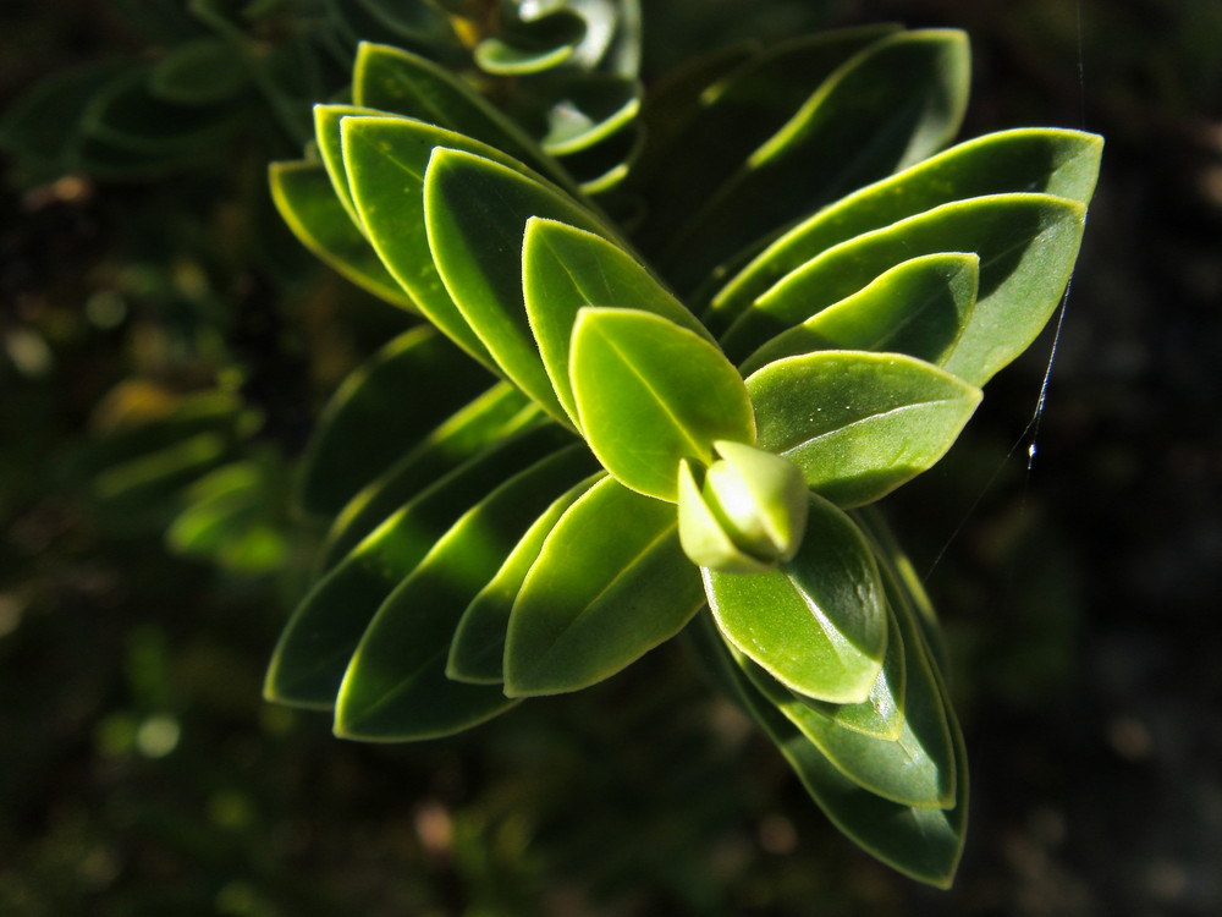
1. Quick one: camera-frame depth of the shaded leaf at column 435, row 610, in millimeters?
about 123 mm
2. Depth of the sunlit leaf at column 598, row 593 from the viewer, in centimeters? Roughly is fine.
about 11 cm
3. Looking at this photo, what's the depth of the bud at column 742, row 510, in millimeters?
about 102 mm
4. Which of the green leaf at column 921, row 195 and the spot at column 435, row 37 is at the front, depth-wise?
the green leaf at column 921, row 195
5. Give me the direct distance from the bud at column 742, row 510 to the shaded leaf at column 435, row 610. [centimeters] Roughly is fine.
about 3 cm
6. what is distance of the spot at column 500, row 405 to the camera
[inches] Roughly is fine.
about 5 in
